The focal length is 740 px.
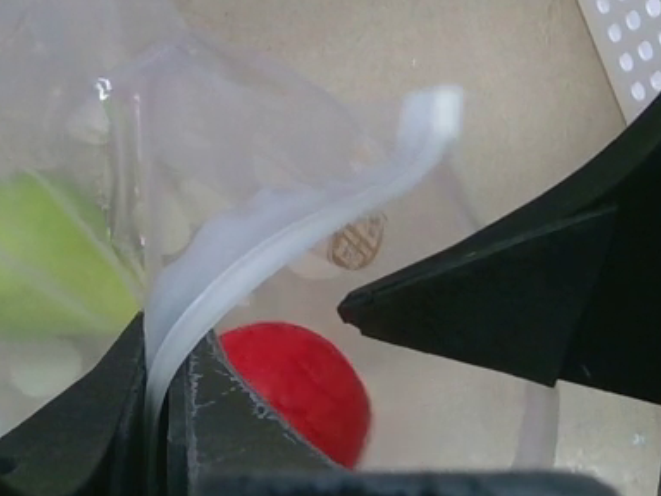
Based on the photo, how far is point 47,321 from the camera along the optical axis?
294 mm

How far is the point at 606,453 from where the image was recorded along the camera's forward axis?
1.213ft

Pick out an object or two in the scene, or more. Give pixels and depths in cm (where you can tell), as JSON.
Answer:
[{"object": "zipper", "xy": [283, 231]}, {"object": "green pear", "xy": [24, 276], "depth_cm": 28.8}]

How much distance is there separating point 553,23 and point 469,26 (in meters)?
0.04

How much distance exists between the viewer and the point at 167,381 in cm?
10.1

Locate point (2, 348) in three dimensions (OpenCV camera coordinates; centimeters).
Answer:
(-14.1, 4.4, 30.3)

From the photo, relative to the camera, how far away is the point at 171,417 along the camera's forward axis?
0.09 meters

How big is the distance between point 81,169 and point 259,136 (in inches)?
3.27

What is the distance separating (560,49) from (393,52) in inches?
3.35

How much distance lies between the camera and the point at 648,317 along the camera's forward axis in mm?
166

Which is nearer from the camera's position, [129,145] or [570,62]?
[129,145]

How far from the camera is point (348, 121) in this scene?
35.7cm

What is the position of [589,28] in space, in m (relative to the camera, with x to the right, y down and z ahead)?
(0.128, -0.111, 0.387)

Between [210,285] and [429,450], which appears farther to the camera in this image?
[429,450]

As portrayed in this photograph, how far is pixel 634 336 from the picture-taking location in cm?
17.2

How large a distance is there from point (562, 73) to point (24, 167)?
0.869 ft

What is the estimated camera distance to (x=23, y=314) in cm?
29.1

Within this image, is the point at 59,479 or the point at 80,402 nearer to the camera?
the point at 59,479
